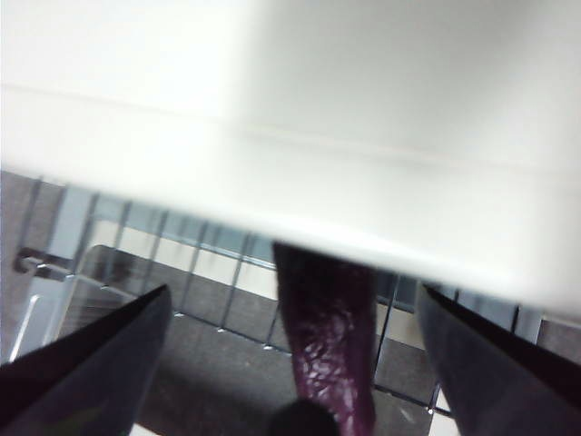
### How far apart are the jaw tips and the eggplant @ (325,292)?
Looks like 0.010 m.

